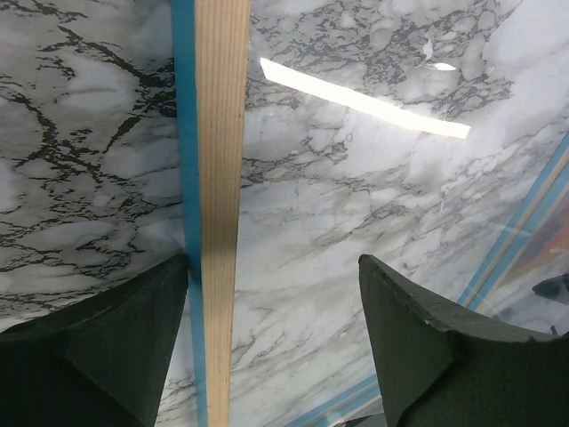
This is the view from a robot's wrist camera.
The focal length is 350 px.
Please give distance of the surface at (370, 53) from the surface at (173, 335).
About 13.4cm
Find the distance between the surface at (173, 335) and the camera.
About 13.2cm
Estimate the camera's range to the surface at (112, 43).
About 9.2cm
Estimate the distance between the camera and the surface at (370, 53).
About 13.7cm
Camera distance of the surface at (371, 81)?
About 14.5cm
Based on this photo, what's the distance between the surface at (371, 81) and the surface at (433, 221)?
About 14.4cm
